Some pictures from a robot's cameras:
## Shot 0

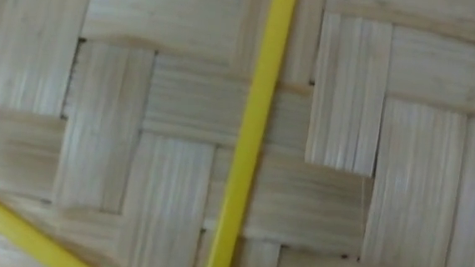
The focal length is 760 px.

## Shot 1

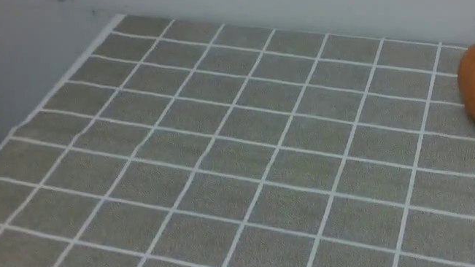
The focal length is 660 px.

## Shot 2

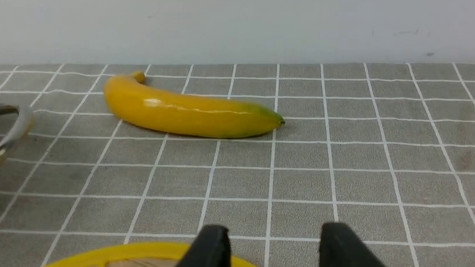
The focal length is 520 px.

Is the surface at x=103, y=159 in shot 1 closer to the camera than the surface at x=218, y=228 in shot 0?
nope

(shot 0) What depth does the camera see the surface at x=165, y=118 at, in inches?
approx. 5.3 inches

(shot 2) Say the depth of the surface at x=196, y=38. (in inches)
approx. 23.1 inches

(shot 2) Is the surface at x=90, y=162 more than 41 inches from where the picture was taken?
nope

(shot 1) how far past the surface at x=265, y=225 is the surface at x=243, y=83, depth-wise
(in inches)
approx. 4.6 inches

